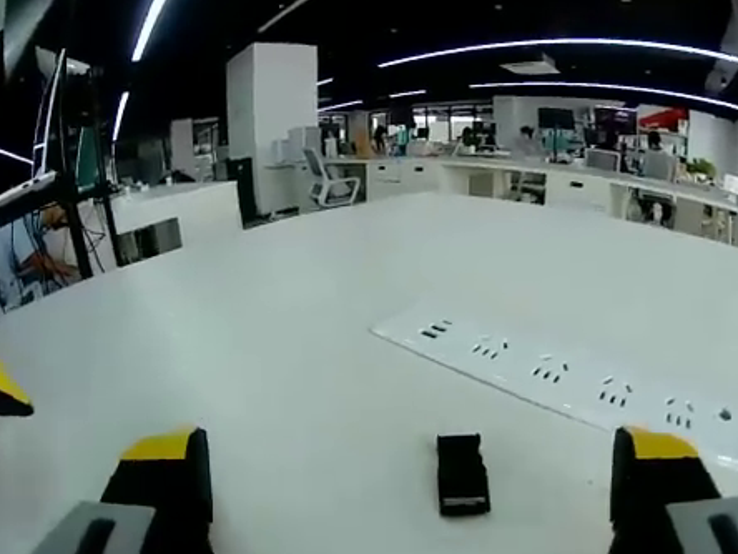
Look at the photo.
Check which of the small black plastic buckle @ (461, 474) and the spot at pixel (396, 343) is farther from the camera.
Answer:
spot at pixel (396, 343)
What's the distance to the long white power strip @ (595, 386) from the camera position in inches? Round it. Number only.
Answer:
6
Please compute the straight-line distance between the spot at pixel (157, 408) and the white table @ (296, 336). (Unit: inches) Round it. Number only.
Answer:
4
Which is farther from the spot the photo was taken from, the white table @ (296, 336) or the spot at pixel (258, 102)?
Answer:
spot at pixel (258, 102)
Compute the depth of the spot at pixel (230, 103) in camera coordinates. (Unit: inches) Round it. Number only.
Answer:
177
